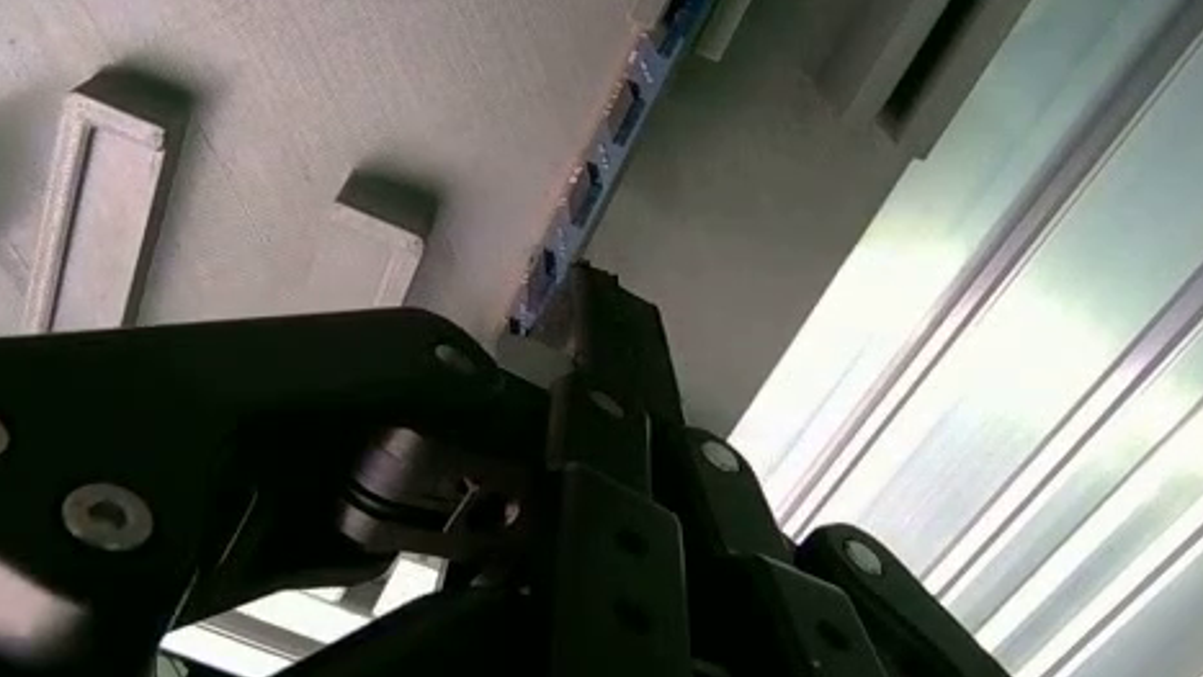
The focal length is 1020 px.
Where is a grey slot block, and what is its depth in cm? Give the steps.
Position in the image: (122, 132)
Edges: (48, 196), (159, 219)
Size in pixels = √((159 - 48)² + (219 - 196)²) = 113 px
Actual size ≈ 1.9 cm
Distance from the camera = focal length · actual size / size in pixels = 1020 · 1.9 / 113 = 17.2 cm
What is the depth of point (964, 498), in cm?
22.3
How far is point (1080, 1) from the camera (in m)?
0.169
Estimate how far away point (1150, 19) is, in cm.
17.0
